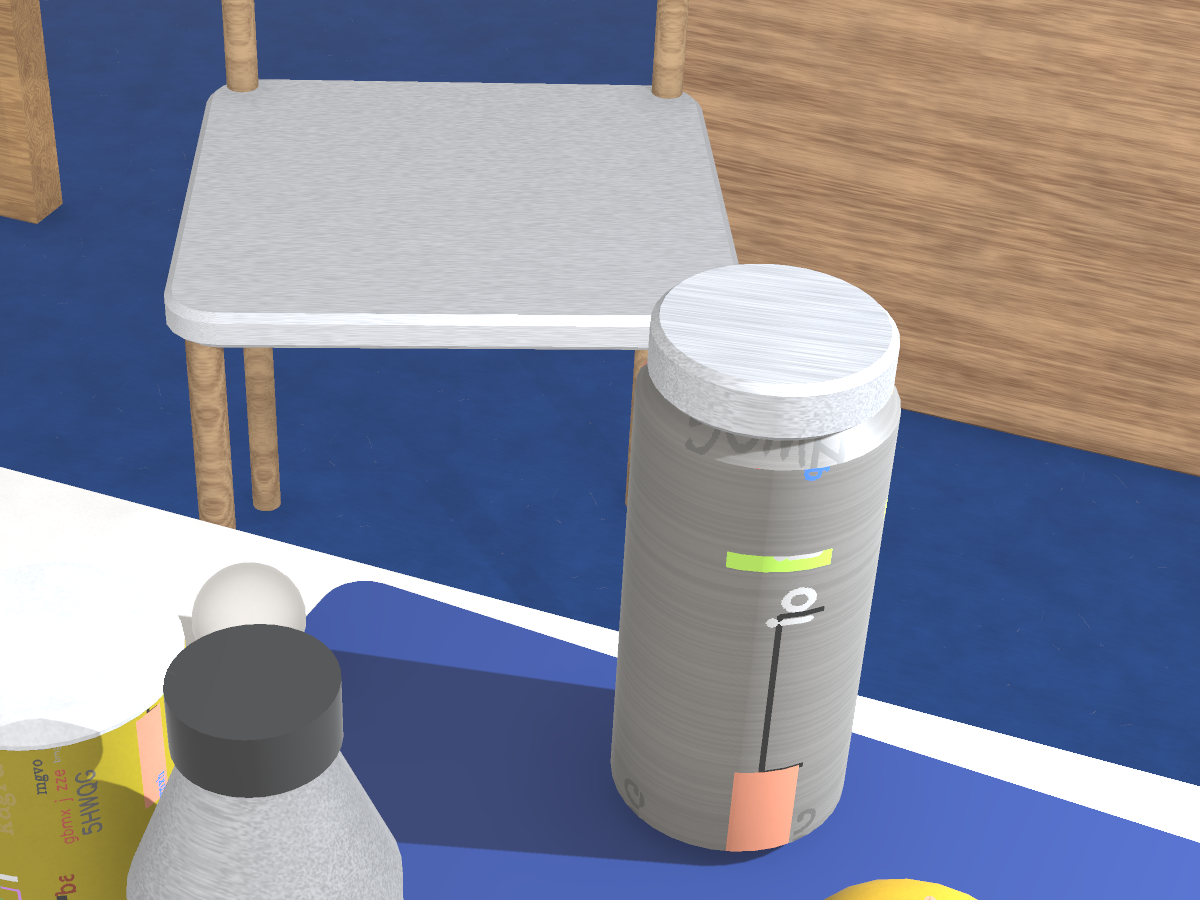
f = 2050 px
Is pixel x=786, y=383 less than 70 cm out from the lens? Return a boolean.
True
Taking depth into account, what's the distance between pixel x=875, y=407 and the jar seen at x=751, y=551?
4.4 cm.
Let me know whether the jar seen at x=751, y=551 is farther from the camera than 80 cm. Return a boolean.
False
What's the straight distance from pixel x=261, y=688 over to pixel x=786, y=383?
15.3 cm.
Which object, pixel x=875, y=407 or pixel x=261, y=688, has more distance to the camera?
Pixel x=875, y=407.
Judging by depth only, is pixel x=818, y=53 nearer to the viewer than pixel x=187, y=244? Return a boolean.
False
From where this photo was taken, how far away is pixel x=1034, y=582?
203.7 cm.
Need depth of pixel x=1172, y=586 from the camera.
204.1 cm.
